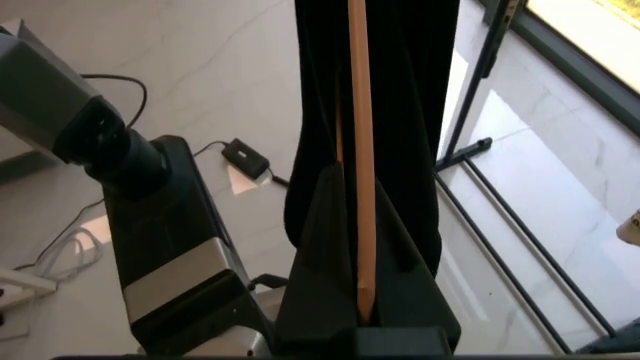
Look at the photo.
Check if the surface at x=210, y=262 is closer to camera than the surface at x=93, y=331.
Yes
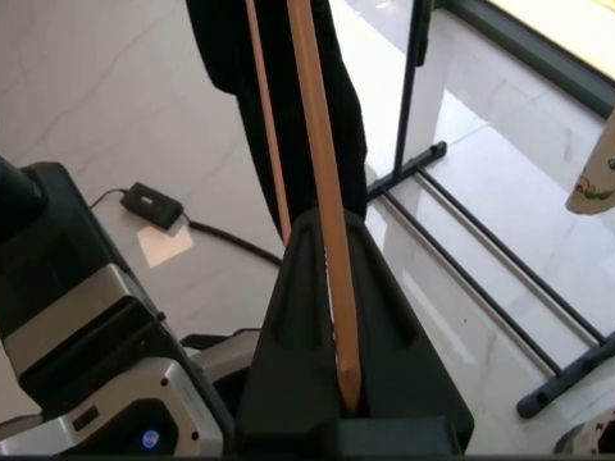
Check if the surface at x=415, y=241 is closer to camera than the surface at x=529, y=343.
No
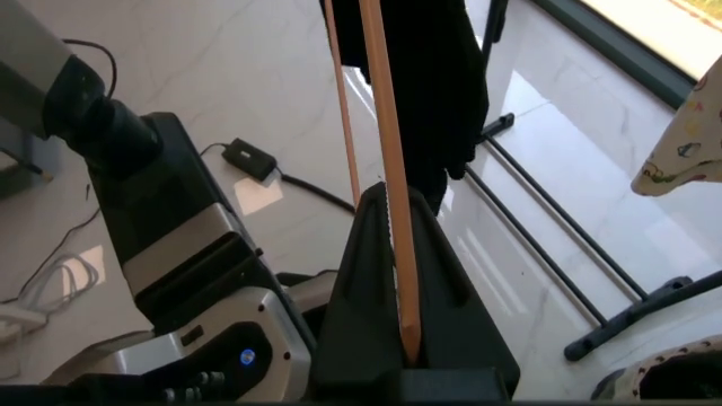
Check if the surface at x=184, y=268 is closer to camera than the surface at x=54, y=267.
Yes
